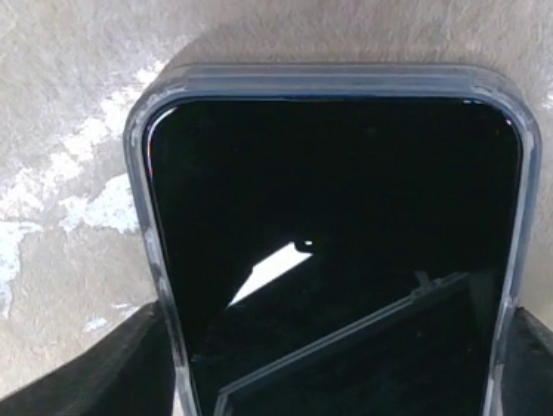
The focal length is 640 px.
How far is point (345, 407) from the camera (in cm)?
15.6
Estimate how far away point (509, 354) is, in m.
0.135
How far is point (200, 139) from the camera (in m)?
0.119
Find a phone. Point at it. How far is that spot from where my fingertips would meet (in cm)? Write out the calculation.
Where the fingertips would meet: pixel (339, 358), depth ≈ 14.8 cm
Phone: pixel (333, 179), depth ≈ 12.3 cm
Ahead = object depth − fingertip depth = 12.3 − 14.8 = -2.5 cm
Right of the fingertips ≈ -0.1 cm
Down from the fingertips ≈ -3.8 cm
Total distance = √(ahead² + right² + down²) = √((-2.5)² + (-0.1)² + (-3.8)²) = 4.5 cm
